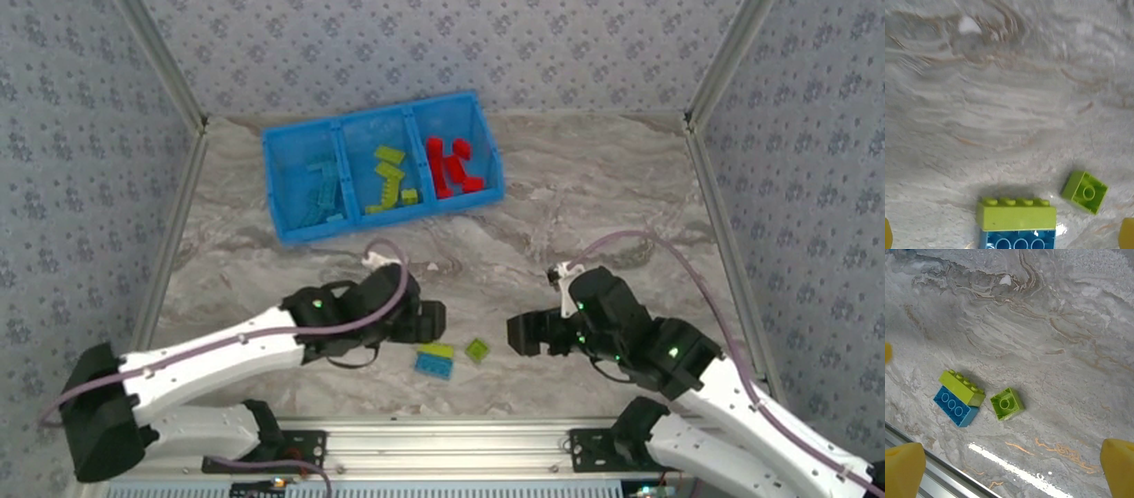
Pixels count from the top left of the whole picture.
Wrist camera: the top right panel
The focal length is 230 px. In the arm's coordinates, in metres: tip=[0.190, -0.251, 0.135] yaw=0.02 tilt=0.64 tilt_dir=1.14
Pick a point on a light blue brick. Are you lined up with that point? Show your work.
Light blue brick: at (1017, 246)
Where the gripper would land if lowered vertically: (962, 198)
Error right in the picture ≈ 0.046 m
Error up in the picture ≈ -0.042 m
Picture right, in the arm's axes = (cos(yaw), sin(yaw)) = (cos(0.02), sin(0.02)) = (1.000, 0.020)
Picture up, in the arm's axes = (-sin(yaw), cos(yaw)) = (-0.020, 1.000)
Move = error right × picture right + error up × picture up = 0.046 × (1.000, 0.020) + (-0.042) × (-0.020, 1.000) = (0.047, -0.041) m
Goal = tip + move = (0.190, -0.251) + (0.047, -0.041) = (0.237, -0.292) m
Length of the move = √(0.047² + (-0.041)²) = 0.062 m
Lined up (within 0.02 m)? 0.062 ≥ 0.02, so no
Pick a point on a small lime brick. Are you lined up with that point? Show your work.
Small lime brick: at (1084, 191)
Where the gripper would land if lowered vertically: (962, 198)
Error right in the picture ≈ 0.118 m
Error up in the picture ≈ 0.005 m
Picture right, in the arm's axes = (cos(yaw), sin(yaw)) = (cos(0.02), sin(0.02)) = (1.000, 0.020)
Picture up, in the arm's axes = (-sin(yaw), cos(yaw)) = (-0.020, 1.000)
Move = error right × picture right + error up × picture up = 0.118 × (1.000, 0.020) + 0.005 × (-0.020, 1.000) = (0.118, 0.007) m
Goal = tip + move = (0.190, -0.251) + (0.118, 0.007) = (0.308, -0.244) m
Length of the move = √(0.118² + 0.007²) = 0.118 m
Lined up (within 0.02 m)? 0.118 ≥ 0.02, so no
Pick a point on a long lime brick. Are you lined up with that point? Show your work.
Long lime brick: at (1016, 213)
Where the gripper would land if lowered vertically: (962, 198)
Error right in the picture ≈ 0.039 m
Error up in the picture ≈ -0.010 m
Picture right, in the arm's axes = (cos(yaw), sin(yaw)) = (cos(0.02), sin(0.02)) = (1.000, 0.020)
Picture up, in the arm's axes = (-sin(yaw), cos(yaw)) = (-0.020, 1.000)
Move = error right × picture right + error up × picture up = 0.039 × (1.000, 0.020) + (-0.010) × (-0.020, 1.000) = (0.039, -0.009) m
Goal = tip + move = (0.190, -0.251) + (0.039, -0.009) = (0.229, -0.260) m
Length of the move = √(0.039² + (-0.009)²) = 0.040 m
Lined up (within 0.02 m)? 0.040 ≥ 0.02, so no
